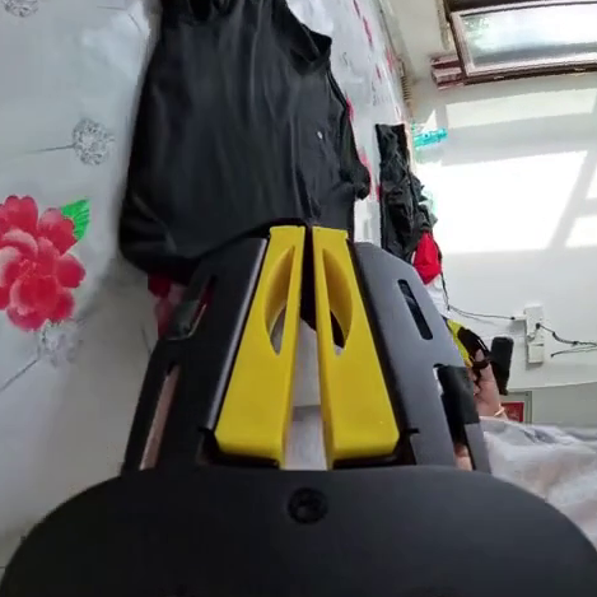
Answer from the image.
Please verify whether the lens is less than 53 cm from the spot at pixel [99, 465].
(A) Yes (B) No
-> A
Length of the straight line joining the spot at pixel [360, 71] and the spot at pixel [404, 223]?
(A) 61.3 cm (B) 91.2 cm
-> A
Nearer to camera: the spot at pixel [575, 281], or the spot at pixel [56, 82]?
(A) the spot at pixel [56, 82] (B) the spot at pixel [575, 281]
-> A
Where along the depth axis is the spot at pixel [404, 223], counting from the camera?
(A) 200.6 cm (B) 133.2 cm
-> B
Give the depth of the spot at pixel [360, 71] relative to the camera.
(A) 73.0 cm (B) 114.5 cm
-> B
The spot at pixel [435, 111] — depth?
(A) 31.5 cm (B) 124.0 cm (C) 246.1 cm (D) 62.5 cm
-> C
